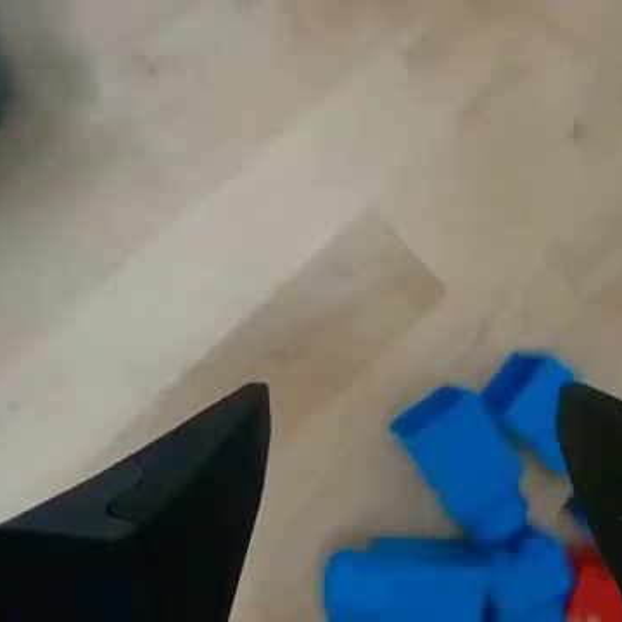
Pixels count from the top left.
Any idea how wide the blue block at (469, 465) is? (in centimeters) Best guess: 3.1 centimeters.
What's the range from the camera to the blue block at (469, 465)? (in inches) Roughly 8.3 inches.
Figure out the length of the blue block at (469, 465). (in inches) around 2.4 inches
